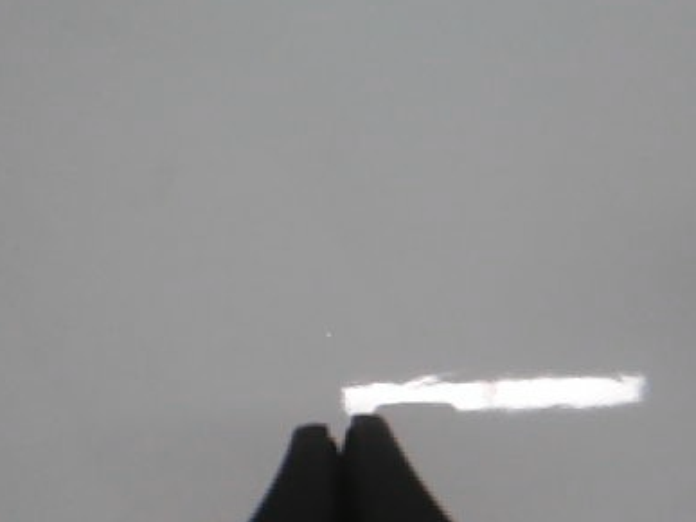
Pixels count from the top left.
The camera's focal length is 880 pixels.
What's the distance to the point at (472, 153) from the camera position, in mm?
Around 370 mm
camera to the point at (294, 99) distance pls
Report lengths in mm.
Around 382 mm
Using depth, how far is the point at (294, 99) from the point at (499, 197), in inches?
Around 3.9 in
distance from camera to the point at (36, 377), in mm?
Around 378 mm
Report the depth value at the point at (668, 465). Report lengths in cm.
Around 34.6 cm
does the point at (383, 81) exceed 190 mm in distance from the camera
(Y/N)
Y
